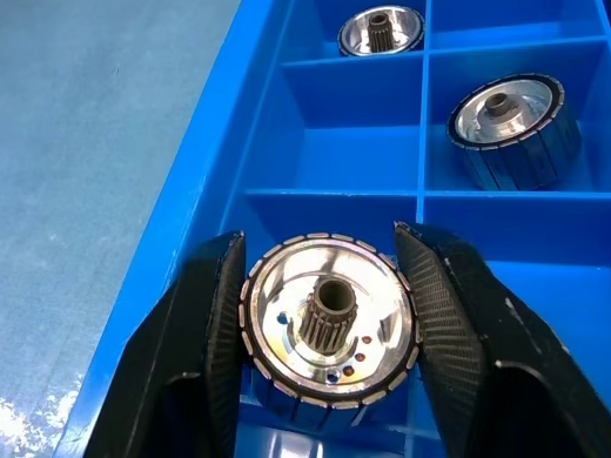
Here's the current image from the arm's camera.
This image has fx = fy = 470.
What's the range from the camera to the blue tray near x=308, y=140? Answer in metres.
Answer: 0.188 m
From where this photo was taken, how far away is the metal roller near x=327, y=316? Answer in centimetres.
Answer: 8.7 cm
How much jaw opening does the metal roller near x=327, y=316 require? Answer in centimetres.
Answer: 3.4 cm
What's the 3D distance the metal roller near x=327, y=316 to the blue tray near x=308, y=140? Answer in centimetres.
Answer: 11.0 cm
